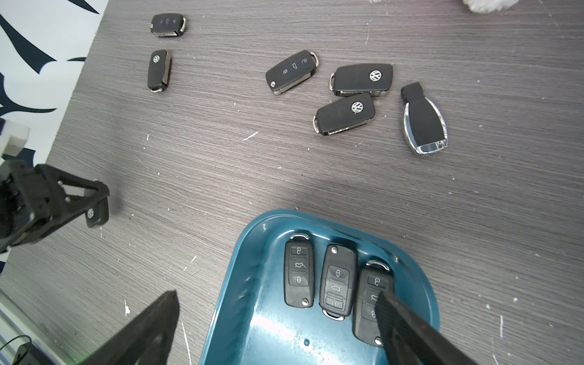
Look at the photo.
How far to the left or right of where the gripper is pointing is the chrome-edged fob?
14 cm to the right
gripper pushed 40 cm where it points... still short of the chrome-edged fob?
No
